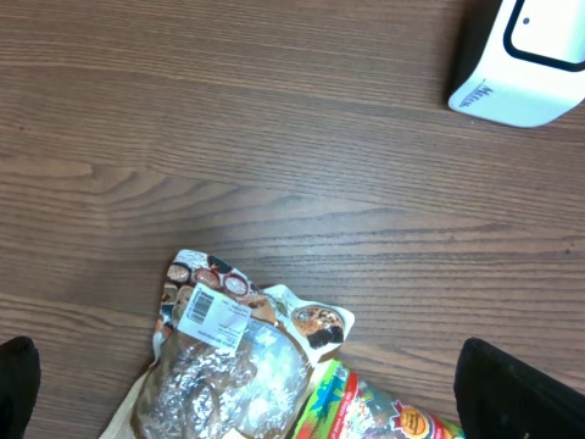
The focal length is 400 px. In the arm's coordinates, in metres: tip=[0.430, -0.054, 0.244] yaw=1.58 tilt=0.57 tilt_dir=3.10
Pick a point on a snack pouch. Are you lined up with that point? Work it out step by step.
Snack pouch: pixel (249, 340)
Going straight down, the gripper lands at: (232, 293)
Offset right in the image ≈ 0.014 m
Offset up in the image ≈ -0.035 m
Image right, in the arm's axes = (cos(yaw), sin(yaw)) = (cos(1.58), sin(1.58)) = (-0.009, 1.000)
Image up, in the arm's axes = (-sin(yaw), cos(yaw)) = (-1.000, -0.009)
Move = offset right × image right + offset up × image up = 0.014 × (-0.009, 1.000) + (-0.035) × (-1.000, -0.009) = (0.035, 0.014) m
New position = tip + move = (0.430, -0.054) + (0.035, 0.014) = (0.465, -0.040) m
Distance to move = √(0.035² + 0.014²) = 0.038 m
Lined up (within 0.02 m)? 0.038 ≥ 0.02, so no
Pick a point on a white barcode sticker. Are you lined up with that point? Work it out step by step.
White barcode sticker: pixel (213, 321)
Going straight down, the gripper lands at: (232, 293)
Offset right in the image ≈ -0.013 m
Offset up in the image ≈ -0.021 m
Image right, in the arm's axes = (cos(yaw), sin(yaw)) = (cos(1.58), sin(1.58)) = (-0.009, 1.000)
Image up, in the arm's axes = (-sin(yaw), cos(yaw)) = (-1.000, -0.009)
Move = offset right × image right + offset up × image up = -0.013 × (-0.009, 1.000) + (-0.021) × (-1.000, -0.009) = (0.021, -0.013) m
New position = tip + move = (0.430, -0.054) + (0.021, -0.013) = (0.451, -0.067) m
Distance to move = √(0.021² + (-0.013)²) = 0.025 m
Lined up (within 0.02 m)? 0.025 ≥ 0.02, so no
